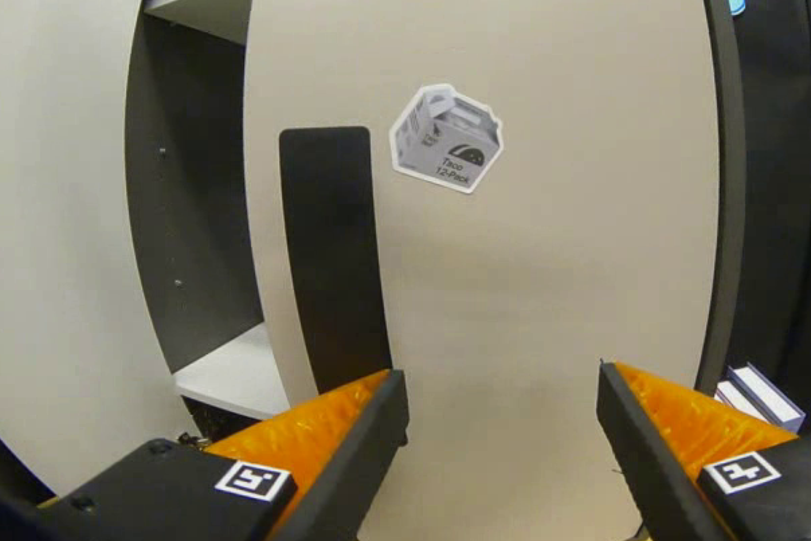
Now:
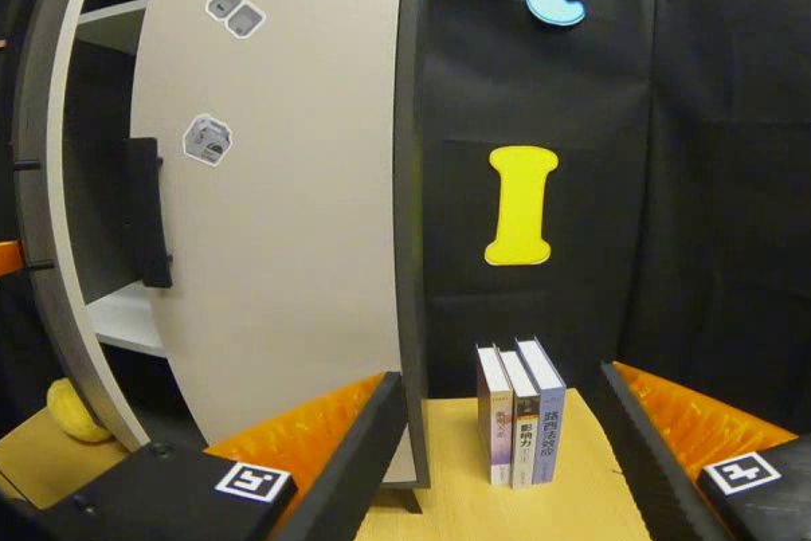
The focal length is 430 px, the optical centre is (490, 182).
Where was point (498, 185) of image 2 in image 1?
hidden
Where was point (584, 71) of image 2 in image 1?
[755, 66]
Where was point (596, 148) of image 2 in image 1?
[770, 149]
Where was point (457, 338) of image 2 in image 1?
hidden
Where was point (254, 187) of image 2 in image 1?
[536, 210]
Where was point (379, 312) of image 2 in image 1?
[684, 368]
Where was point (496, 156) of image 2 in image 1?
hidden
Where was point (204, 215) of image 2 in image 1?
[447, 256]
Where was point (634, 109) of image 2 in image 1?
[802, 105]
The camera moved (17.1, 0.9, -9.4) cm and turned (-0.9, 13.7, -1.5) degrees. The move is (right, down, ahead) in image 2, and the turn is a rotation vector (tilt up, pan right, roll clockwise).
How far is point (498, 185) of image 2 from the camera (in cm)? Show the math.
Same point in image 1: hidden, so can't triangulate
Depth ≈ 102.2 cm
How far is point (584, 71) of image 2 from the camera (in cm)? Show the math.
Same point in image 1: (755, 66)
Lens distortion: too large to triangulate
Depth ≈ 106.9 cm
